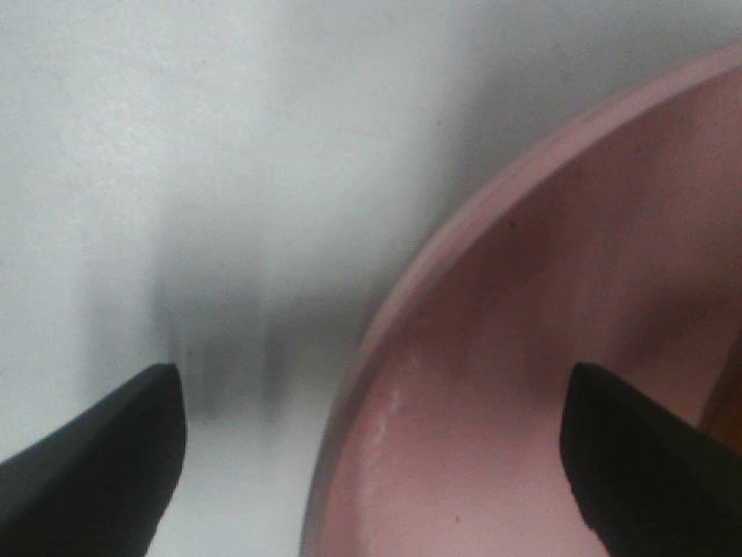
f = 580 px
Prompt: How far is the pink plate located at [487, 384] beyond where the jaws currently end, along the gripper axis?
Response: 0.6 centimeters

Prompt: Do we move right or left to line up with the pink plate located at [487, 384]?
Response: right

